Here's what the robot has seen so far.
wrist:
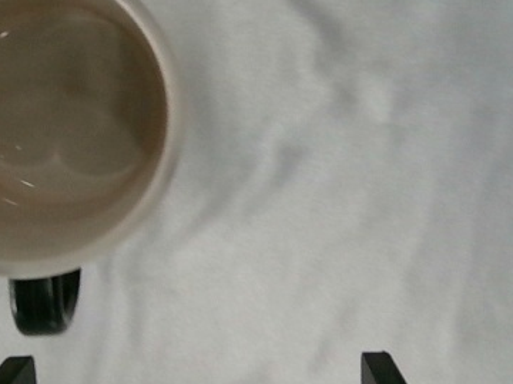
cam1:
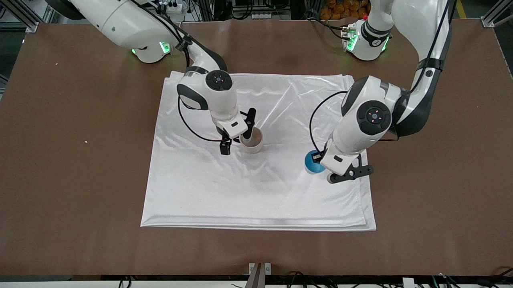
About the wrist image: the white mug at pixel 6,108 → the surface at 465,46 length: 21 cm
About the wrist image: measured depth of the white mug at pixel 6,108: 23 cm
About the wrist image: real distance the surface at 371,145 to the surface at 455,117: 4 cm
